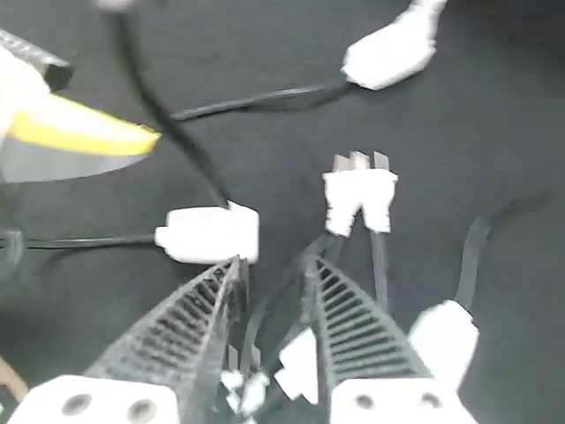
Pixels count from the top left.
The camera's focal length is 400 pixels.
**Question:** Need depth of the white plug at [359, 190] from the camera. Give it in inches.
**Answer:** 10 inches

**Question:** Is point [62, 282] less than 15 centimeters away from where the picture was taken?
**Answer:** no

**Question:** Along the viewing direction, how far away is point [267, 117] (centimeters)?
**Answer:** 27 centimeters

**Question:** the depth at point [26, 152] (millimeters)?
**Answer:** 122 millimeters

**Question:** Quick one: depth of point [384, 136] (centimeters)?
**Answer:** 27 centimeters

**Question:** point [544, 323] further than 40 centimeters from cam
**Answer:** no

